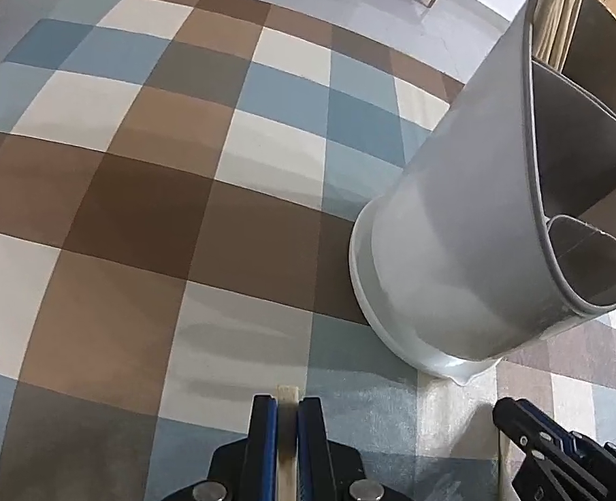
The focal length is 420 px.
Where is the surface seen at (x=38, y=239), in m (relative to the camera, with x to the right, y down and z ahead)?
(-0.123, -0.009, 0.166)

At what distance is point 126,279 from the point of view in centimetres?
17.4

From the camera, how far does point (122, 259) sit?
178 millimetres

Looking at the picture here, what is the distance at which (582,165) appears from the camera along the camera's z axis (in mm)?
154

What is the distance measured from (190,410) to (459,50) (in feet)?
5.509

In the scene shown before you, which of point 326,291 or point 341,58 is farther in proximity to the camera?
point 341,58

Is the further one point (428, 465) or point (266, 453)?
point (428, 465)

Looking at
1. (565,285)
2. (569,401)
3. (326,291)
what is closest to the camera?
(565,285)

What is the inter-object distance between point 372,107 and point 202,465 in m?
0.274

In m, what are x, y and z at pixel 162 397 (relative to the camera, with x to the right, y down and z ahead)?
(-0.059, 0.059, 0.155)

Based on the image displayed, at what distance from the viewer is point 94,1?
0.887 ft

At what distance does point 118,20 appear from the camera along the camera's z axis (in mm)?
266

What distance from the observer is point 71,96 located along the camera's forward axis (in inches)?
8.40

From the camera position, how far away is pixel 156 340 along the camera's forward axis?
16.6 cm

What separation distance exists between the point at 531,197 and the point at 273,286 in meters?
0.125

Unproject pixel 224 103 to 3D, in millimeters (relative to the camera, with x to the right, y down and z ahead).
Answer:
(-52, -95, 254)

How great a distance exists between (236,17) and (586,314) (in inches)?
13.09

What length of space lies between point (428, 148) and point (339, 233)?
8.1 centimetres

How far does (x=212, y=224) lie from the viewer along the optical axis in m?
0.205

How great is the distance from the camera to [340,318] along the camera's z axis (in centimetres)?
20.6

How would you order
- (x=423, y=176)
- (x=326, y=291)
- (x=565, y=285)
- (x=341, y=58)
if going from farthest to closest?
(x=341, y=58) → (x=326, y=291) → (x=423, y=176) → (x=565, y=285)

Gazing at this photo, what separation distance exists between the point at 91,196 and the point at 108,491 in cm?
13.7

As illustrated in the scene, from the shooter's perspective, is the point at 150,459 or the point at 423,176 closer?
the point at 150,459
